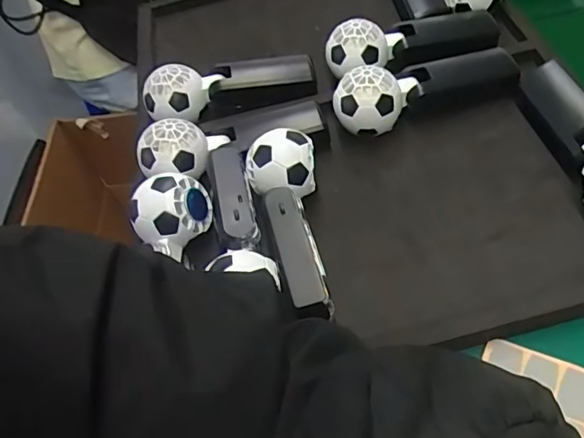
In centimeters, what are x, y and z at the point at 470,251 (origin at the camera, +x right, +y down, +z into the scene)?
(14.0, 2.6, 39.9)

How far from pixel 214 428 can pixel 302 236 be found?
0.175m

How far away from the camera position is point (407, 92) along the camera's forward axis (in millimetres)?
487

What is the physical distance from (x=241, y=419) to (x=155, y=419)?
0.040m

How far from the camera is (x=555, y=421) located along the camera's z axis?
18.7 centimetres

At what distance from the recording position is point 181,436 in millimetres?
235

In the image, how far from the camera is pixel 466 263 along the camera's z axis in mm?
394

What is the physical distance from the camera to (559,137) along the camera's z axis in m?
0.412

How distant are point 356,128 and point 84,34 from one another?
758 millimetres

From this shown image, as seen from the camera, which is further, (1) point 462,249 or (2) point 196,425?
(1) point 462,249

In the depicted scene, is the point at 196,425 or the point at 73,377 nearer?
the point at 73,377

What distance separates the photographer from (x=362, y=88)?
1.527 feet

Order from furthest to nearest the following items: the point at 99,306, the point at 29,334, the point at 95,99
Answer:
the point at 95,99 > the point at 99,306 > the point at 29,334

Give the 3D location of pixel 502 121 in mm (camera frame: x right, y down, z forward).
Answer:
(195, -91, 468)

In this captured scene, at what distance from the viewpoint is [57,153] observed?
992 mm

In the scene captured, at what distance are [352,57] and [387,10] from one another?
19.8 cm

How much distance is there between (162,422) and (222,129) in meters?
0.328

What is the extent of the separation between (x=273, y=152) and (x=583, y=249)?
0.252 metres

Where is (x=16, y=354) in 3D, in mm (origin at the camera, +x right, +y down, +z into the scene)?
(-97, 48, 190)

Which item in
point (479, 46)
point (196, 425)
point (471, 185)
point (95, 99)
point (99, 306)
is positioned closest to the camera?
point (99, 306)

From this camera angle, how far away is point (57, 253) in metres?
0.229

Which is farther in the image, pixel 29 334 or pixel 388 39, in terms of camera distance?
pixel 388 39

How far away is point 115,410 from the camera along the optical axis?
0.710 feet
